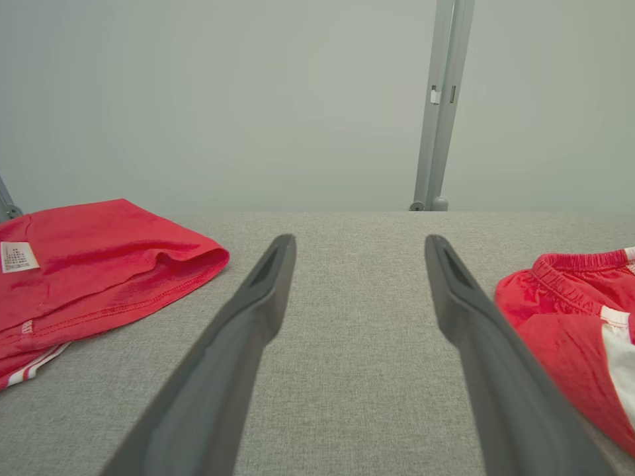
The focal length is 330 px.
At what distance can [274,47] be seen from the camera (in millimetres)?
607

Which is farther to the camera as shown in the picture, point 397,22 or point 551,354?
point 397,22

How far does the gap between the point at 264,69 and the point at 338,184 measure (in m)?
0.281

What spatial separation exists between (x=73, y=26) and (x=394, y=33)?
1.949 ft

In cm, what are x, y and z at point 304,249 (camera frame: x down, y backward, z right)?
(1.3, -37.3, -1.4)

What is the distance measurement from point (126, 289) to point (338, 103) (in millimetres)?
522

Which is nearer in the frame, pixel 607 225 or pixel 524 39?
pixel 607 225

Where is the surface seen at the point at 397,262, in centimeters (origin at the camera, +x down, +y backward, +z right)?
(2.6, -34.4, 8.7)

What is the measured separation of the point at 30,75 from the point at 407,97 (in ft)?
2.460

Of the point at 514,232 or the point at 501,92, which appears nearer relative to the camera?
the point at 514,232

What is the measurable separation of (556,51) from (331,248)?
0.638 meters

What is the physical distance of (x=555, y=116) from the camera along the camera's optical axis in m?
0.647

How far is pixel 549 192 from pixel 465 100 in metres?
0.334

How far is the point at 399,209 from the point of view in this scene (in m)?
0.769

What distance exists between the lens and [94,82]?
2.155ft

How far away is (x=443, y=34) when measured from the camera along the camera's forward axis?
22.74 inches

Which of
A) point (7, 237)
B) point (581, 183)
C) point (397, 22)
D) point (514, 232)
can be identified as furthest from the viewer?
point (581, 183)

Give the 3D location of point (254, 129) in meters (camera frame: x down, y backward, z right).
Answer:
(-0.230, -0.693, -0.131)

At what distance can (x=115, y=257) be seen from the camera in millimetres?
325

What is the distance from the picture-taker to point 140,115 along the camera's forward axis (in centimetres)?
68.8

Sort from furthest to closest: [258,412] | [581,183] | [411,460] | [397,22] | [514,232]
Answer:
[581,183] > [397,22] > [514,232] > [258,412] > [411,460]

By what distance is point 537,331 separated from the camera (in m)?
0.231

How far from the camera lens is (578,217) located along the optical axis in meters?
0.435
